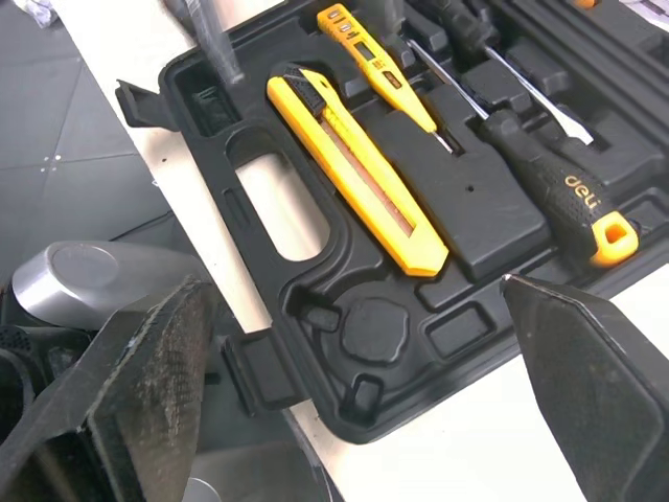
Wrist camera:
What is the distance between the camera and the yellow utility knife near 300,93, in mm? Return JSON. Answer: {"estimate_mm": 205}
Does the yellow utility knife near 300,93 measure wider than 52 mm across? Return JSON. Answer: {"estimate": false}
